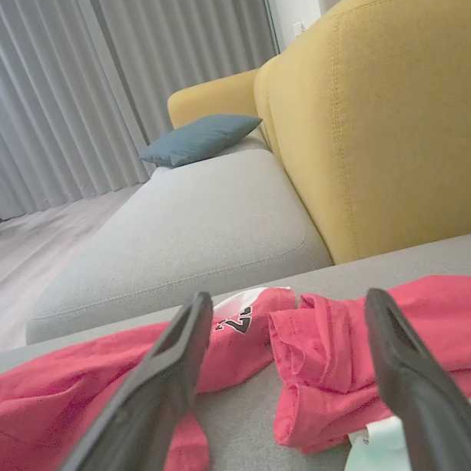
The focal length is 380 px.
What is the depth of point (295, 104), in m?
0.71
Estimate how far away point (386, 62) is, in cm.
47.0
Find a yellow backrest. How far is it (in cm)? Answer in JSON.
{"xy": [396, 91], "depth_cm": 48.2}
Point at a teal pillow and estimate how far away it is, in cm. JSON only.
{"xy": [192, 143], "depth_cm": 163.2}
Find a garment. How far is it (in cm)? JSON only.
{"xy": [8, 432], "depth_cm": 22.3}
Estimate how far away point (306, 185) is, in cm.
79.1
